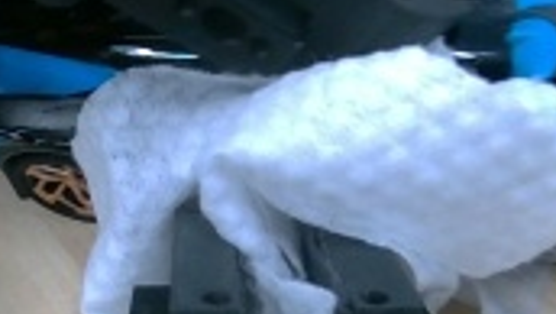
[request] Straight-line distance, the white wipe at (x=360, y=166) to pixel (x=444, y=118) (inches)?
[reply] Between the white wipe at (x=360, y=166) and pixel (x=444, y=118), the distance is 0.4 in.
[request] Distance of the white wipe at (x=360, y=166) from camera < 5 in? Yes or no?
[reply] Yes
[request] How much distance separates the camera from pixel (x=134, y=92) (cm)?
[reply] The camera is separated from pixel (x=134, y=92) by 9.0 cm.
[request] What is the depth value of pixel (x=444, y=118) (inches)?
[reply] From the viewpoint of this photo, pixel (x=444, y=118) is 2.8 in away.
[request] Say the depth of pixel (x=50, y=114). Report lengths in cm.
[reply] The distance between the lens and pixel (x=50, y=114) is 10.8 cm.
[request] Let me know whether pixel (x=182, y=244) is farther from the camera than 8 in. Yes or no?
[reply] No
